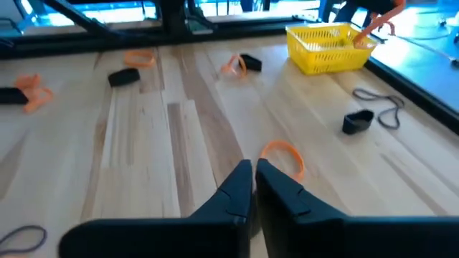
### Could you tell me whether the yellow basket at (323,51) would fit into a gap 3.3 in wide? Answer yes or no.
no

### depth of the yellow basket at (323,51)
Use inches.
16.4 in

